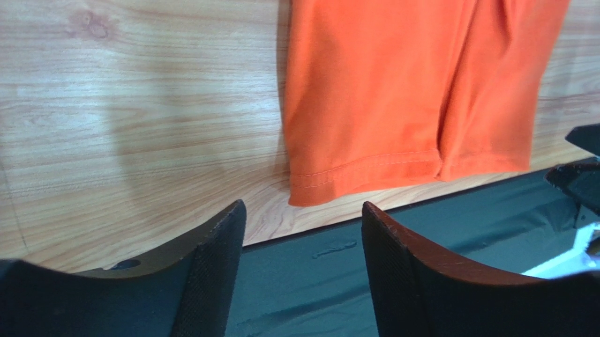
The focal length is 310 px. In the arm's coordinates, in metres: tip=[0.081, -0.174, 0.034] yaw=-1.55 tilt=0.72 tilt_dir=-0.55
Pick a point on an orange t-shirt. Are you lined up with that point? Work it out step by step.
Orange t-shirt: pixel (415, 73)
Going straight down, the gripper lands at: (288, 197)
Error right in the image ≈ 0.085 m
Error up in the image ≈ 0.066 m
Image right, in the arm's axes = (cos(yaw), sin(yaw)) = (cos(-1.55), sin(-1.55)) = (0.021, -1.000)
Image up, in the arm's axes = (-sin(yaw), cos(yaw)) = (1.000, 0.021)
Move = error right · image right + error up · image up = 0.085 · (0.021, -1.000) + 0.066 · (1.000, 0.021) = (0.068, -0.084) m
Target = tip + move = (0.081, -0.174) + (0.068, -0.084) = (0.149, -0.258) m
Length of the move = √(0.068² + (-0.084)²) = 0.108 m
Lined up (within 0.02 m)? 0.108 ≥ 0.02, so no
